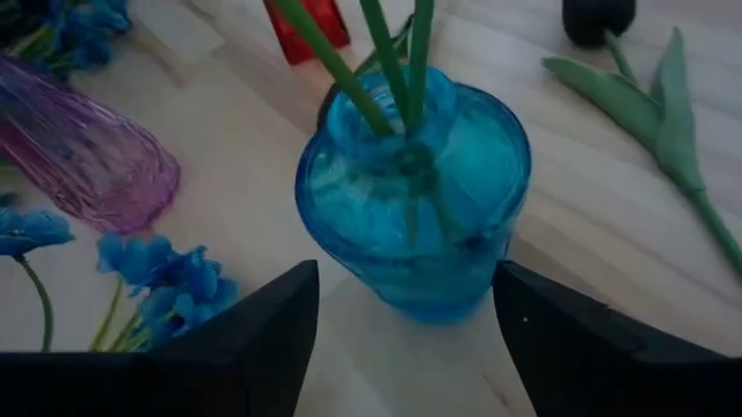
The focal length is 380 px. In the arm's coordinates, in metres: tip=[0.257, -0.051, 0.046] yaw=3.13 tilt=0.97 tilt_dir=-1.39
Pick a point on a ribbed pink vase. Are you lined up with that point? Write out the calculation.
Ribbed pink vase: at (88, 155)
Spot straight below the gripper: (438, 330)
Offset right in the picture ~ -0.180 m
Offset up in the picture ~ 0.095 m
Picture right, in the arm's axes = (cos(yaw), sin(yaw)) = (cos(3.13), sin(3.13)) = (-1.000, 0.012)
Picture up, in the arm's axes = (-sin(yaw), cos(yaw)) = (-0.012, -1.000)
Move = offset right * picture right + offset up * picture up = -0.180 * (-1.000, 0.012) + 0.095 * (-0.012, -1.000) = (0.179, -0.097) m
Target = tip + move = (0.257, -0.051) + (0.179, -0.097) = (0.436, -0.148) m
Length of the move = sqrt(0.179**2 + (-0.097)**2) = 0.204 m
Lined up (within 0.02 m)? 0.204 >= 0.02, so no
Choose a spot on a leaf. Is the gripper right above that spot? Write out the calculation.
Leaf: at (674, 146)
Spot straight below the gripper: (438, 330)
Offset right in the picture ~ 0.113 m
Offset up in the picture ~ 0.072 m
Picture right, in the arm's axes = (cos(yaw), sin(yaw)) = (cos(3.13), sin(3.13)) = (-1.000, 0.012)
Picture up, in the arm's axes = (-sin(yaw), cos(yaw)) = (-0.012, -1.000)
Move = offset right * picture right + offset up * picture up = 0.113 * (-1.000, 0.012) + 0.072 * (-0.012, -1.000) = (-0.114, -0.071) m
Target = tip + move = (0.257, -0.051) + (-0.114, -0.071) = (0.143, -0.122) m
Length of the move = sqrt((-0.114)**2 + (-0.071)**2) = 0.134 m
Lined up (within 0.02 m)? 0.134 >= 0.02, so no
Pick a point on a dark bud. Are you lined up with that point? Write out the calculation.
Dark bud: at (609, 17)
Spot straight below the gripper: (438, 330)
Offset right in the picture ~ 0.109 m
Offset up in the picture ~ 0.155 m
Picture right, in the arm's axes = (cos(yaw), sin(yaw)) = (cos(3.13), sin(3.13)) = (-1.000, 0.012)
Picture up, in the arm's axes = (-sin(yaw), cos(yaw)) = (-0.012, -1.000)
Move = offset right * picture right + offset up * picture up = 0.109 * (-1.000, 0.012) + 0.155 * (-0.012, -1.000) = (-0.111, -0.154) m
Target = tip + move = (0.257, -0.051) + (-0.111, -0.154) = (0.146, -0.205) m
Length of the move = sqrt((-0.111)**2 + (-0.154)**2) = 0.190 m
Lined up (within 0.02 m)? 0.190 >= 0.02, so no
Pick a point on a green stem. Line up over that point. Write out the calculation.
Green stem: at (37, 282)
Spot straight below the gripper: (438, 330)
Offset right in the picture ~ -0.244 m
Offset up in the picture ~ 0.045 m
Picture right, in the arm's axes = (cos(yaw), sin(yaw)) = (cos(3.13), sin(3.13)) = (-1.000, 0.012)
Picture up, in the arm's axes = (-sin(yaw), cos(yaw)) = (-0.012, -1.000)
Move = offset right * picture right + offset up * picture up = -0.244 * (-1.000, 0.012) + 0.045 * (-0.012, -1.000) = (0.243, -0.048) m
Target = tip + move = (0.257, -0.051) + (0.243, -0.048) = (0.500, -0.099) m
Length of the move = sqrt(0.243**2 + (-0.048)**2) = 0.248 m
Already lined up (within 0.02 m)? 0.248 >= 0.02, so no
